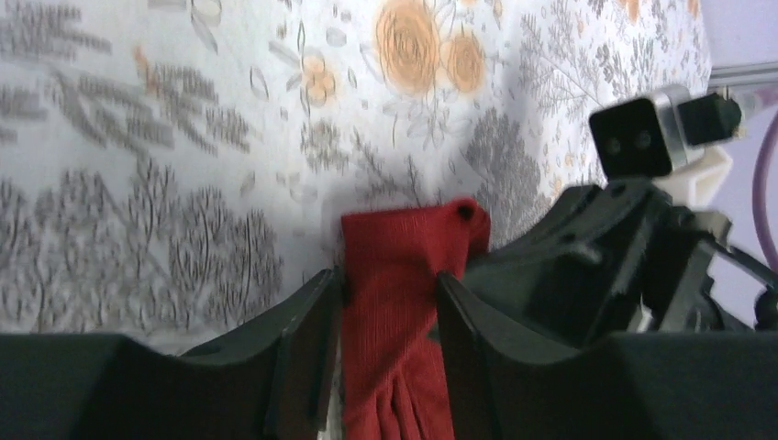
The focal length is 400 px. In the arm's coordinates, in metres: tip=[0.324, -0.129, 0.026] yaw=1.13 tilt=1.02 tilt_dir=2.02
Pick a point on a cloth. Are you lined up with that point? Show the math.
Cloth: at (409, 243)
Where the gripper would land if lowered vertically: (354, 265)
Offset right in the image: about 0.002 m
Offset up in the image: about 0.013 m
Image right, in the arm's axes = (cos(yaw), sin(yaw)) = (cos(1.13), sin(1.13)) = (0.427, 0.904)
Image up, in the arm's axes = (-sin(yaw), cos(yaw)) = (-0.904, 0.427)
Move = offset right * image right + offset up * image up = 0.002 * (0.427, 0.904) + 0.013 * (-0.904, 0.427) = (-0.011, 0.007) m
Goal = tip + move = (0.324, -0.129) + (-0.011, 0.007) = (0.313, -0.122) m
Length of the move = sqrt((-0.011)^2 + 0.007^2) = 0.013 m
Lined up (within 0.02 m)? 0.013 < 0.02, so yes
